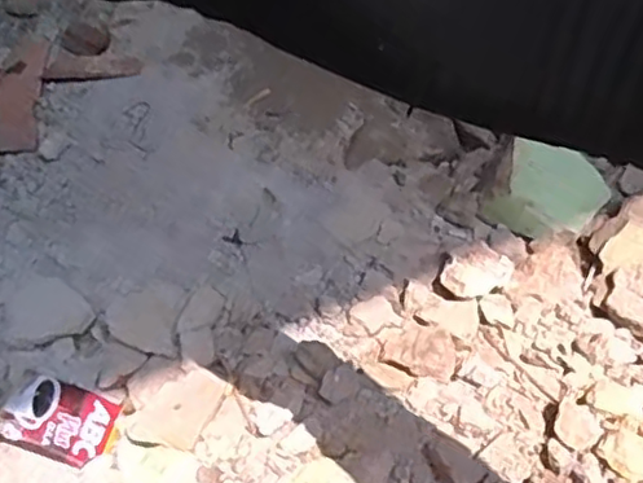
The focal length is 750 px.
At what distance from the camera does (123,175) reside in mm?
898

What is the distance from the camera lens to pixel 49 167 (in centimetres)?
90.6

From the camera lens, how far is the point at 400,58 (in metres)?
0.290

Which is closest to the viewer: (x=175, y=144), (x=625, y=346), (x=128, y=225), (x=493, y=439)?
(x=493, y=439)

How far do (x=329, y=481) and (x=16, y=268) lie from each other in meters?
0.400

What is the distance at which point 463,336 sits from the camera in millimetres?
761

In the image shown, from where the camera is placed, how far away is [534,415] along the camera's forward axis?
0.696m

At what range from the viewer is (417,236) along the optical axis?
33.01 inches

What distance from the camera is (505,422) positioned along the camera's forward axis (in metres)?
0.689

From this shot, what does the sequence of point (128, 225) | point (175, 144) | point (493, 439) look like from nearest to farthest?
point (493, 439), point (128, 225), point (175, 144)

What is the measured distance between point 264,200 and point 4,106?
36.7 cm

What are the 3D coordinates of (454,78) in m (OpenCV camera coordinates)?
(0.051, -0.062, 0.282)

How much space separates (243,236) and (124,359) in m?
0.187

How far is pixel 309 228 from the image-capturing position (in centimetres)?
83.5

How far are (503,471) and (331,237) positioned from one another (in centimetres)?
30.7

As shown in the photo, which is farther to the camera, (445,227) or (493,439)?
(445,227)

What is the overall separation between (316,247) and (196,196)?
0.502ft

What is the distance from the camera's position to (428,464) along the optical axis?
0.663 metres

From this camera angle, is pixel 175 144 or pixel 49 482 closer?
pixel 49 482

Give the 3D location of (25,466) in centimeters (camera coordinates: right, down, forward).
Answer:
(-26.5, 20.1, 68.7)

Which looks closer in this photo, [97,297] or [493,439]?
[493,439]

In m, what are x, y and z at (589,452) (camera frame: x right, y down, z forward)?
(0.240, 0.189, 0.664)

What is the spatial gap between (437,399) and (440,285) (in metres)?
0.136
